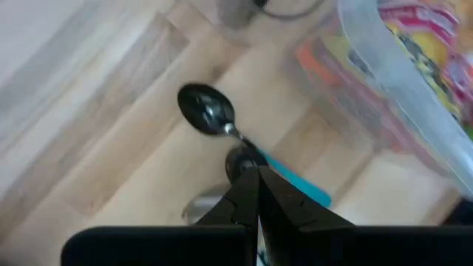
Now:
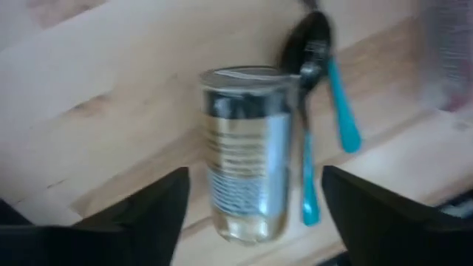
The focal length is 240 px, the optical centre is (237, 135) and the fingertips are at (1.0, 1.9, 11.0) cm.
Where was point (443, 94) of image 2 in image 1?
[369, 138]
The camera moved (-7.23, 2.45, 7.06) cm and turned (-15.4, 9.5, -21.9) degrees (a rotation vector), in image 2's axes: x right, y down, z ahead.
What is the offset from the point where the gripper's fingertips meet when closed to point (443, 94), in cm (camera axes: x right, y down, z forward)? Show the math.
Same point in image 1: (369, 138)
Lens distortion: small
With the camera's turn undone = (369, 138) rotated by (15.4, -9.5, 21.9) degrees = (324, 115)
Disparity in x = 324 − 443 = -119 px
Pixels from centre = 324 − 237 = 87 px
Depth = (focal length × move right − pixels from centre × move ahead) ÷ disparity = (240 × (-7.23) − 87 × 7.06) ÷ (-119) = (-1735.2 − 614.22) ÷ (-119) = -2349.42 ÷ (-119) = 19.7 cm
Right of the camera ≈ 17.1 cm
Down from the camera ≈ -3.4 cm
From the fingertips = (right, down, depth) − fingertips = (17.1, -3.4, 19.7) − (1.0, 1.9, 11.0) = (16.1, -5.3, 8.7) cm
Between the fingers? no
